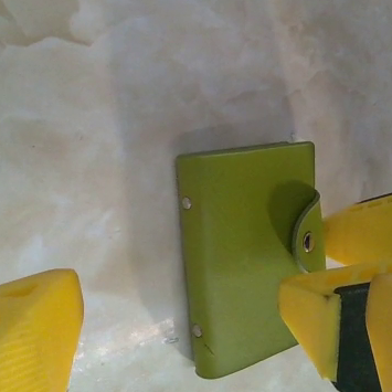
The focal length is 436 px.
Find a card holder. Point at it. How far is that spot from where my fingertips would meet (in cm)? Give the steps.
Where the fingertips would meet: at (224, 293), depth: about 9.4 cm
Card holder: at (240, 241), depth: about 20.8 cm
Forward = object depth - fingertip depth = 20.8 - 9.4 = 11.4 cm
Right of the fingertips: about 0.8 cm
Down from the fingertips: about 1.7 cm
Distance = sqrt(forward^2 + right^2 + down^2) = sqrt(11.4^2 + 0.8^2 + 1.7^2) = 11.6 cm
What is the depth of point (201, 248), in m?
0.199
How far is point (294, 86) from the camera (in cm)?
26.7
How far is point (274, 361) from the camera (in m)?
0.244
